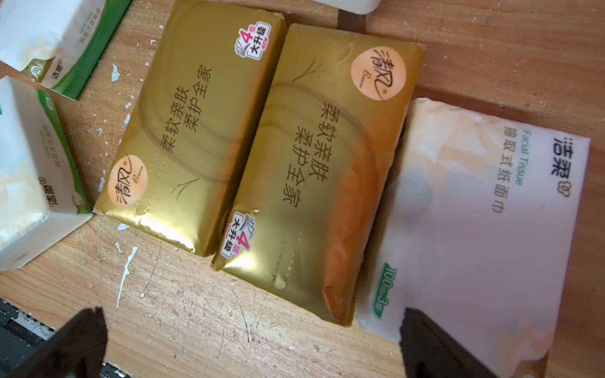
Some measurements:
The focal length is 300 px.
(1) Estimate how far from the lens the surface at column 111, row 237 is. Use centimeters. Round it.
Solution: approx. 25 centimetres
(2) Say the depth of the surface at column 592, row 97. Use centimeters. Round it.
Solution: approx. 24 centimetres
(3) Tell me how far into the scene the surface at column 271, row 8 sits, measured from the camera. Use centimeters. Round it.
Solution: approx. 27 centimetres
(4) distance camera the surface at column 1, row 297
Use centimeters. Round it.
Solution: approx. 26 centimetres
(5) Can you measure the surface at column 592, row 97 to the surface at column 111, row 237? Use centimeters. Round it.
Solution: approx. 39 centimetres
